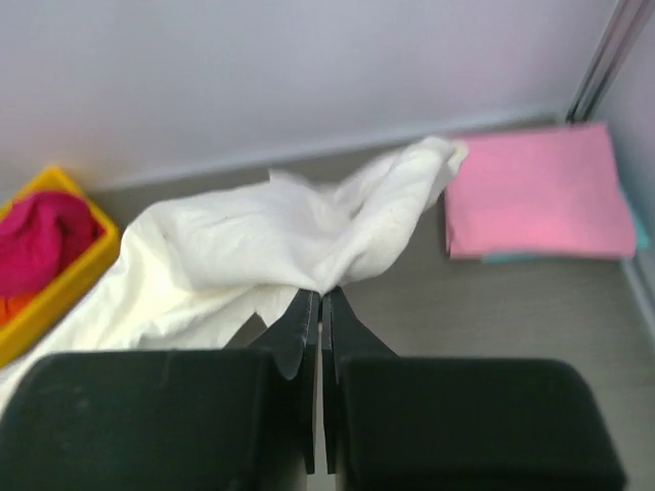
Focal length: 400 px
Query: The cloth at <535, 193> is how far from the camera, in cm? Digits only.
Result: 56.1
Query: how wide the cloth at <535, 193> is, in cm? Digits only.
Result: 23.8
